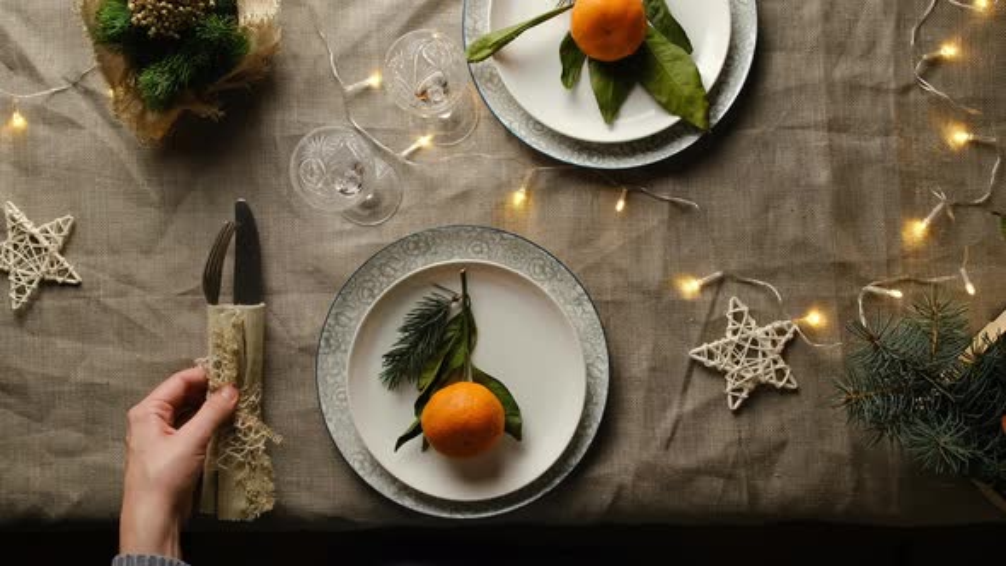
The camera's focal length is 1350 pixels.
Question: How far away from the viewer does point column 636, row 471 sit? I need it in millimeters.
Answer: Around 1231 millimeters.

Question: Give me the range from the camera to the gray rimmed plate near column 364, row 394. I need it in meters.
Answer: Its depth is about 1.232 meters.

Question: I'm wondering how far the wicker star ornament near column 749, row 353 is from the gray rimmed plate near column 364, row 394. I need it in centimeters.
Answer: Best guess: 35.7 centimeters.

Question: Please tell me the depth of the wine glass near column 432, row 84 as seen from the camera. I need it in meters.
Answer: It's 1.262 meters away.

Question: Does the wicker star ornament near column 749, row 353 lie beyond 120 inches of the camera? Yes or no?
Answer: no

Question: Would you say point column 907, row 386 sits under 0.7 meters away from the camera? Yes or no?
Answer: no

